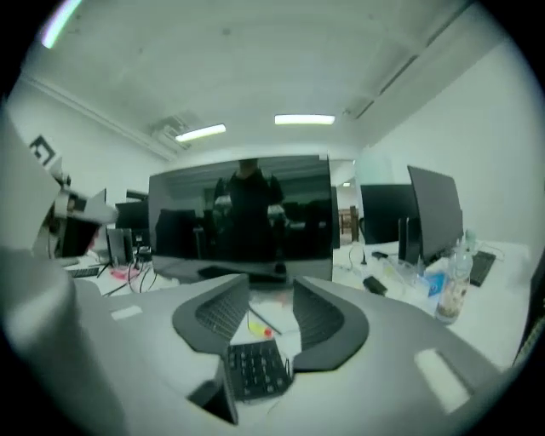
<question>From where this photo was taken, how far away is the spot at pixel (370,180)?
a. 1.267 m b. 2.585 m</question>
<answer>b. 2.585 m</answer>
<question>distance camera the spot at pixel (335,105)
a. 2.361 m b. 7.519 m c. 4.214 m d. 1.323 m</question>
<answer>a. 2.361 m</answer>
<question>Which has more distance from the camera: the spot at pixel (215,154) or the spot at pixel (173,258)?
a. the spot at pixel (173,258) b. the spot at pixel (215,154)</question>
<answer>b. the spot at pixel (215,154)</answer>
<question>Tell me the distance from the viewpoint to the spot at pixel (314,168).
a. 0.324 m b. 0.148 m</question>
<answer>a. 0.324 m</answer>
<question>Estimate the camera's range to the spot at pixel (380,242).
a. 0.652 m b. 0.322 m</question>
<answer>a. 0.652 m</answer>
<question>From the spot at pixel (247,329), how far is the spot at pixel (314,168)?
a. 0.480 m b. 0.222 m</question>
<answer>a. 0.480 m</answer>
